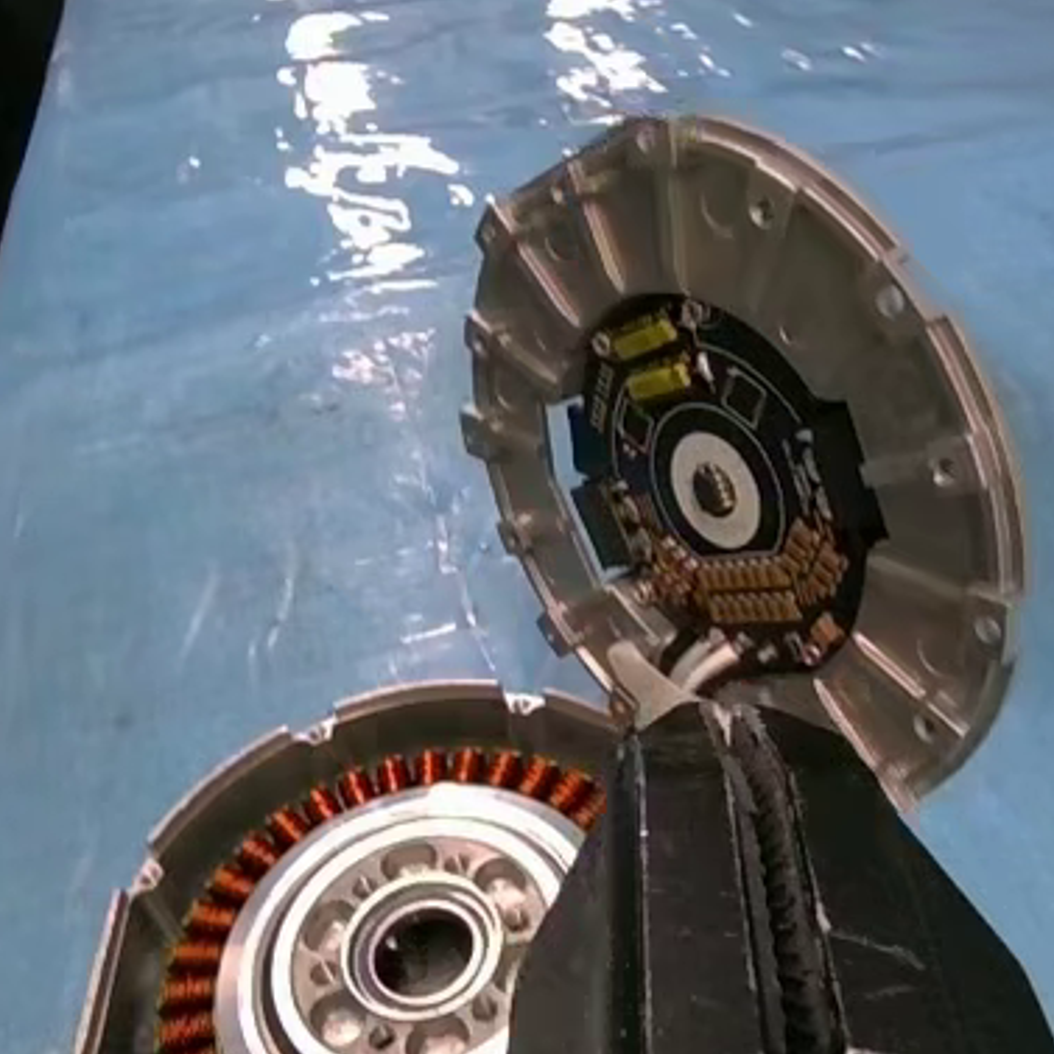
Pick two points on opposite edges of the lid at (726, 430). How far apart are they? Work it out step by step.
Real span ~ 8.5 cm
Opposite edges: (586, 149), (911, 799)
Span in the image = sqrt((911 - 586)**2 + (799 - 149)**2) = 727 px
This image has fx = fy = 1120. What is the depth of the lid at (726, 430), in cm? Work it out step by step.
Depth = focal length * real span / span in the image = 1120 * 8.5 / 727 = 13.1 cm
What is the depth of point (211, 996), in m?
0.160
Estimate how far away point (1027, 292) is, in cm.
34.0
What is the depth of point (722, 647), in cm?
15.6
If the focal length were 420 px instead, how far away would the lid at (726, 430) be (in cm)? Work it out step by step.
Depth = focal length * real span / span in the image = 420 * 8.5 / 727 = 4.9 cm
